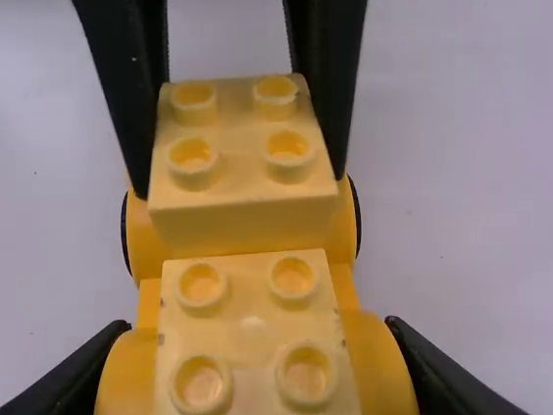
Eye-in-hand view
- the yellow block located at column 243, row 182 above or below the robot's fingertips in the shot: Above.
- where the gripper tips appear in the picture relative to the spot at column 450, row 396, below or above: Above.
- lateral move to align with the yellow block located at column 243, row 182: Left by 0.002 m.
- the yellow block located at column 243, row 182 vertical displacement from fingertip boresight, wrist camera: Up by 0.045 m.
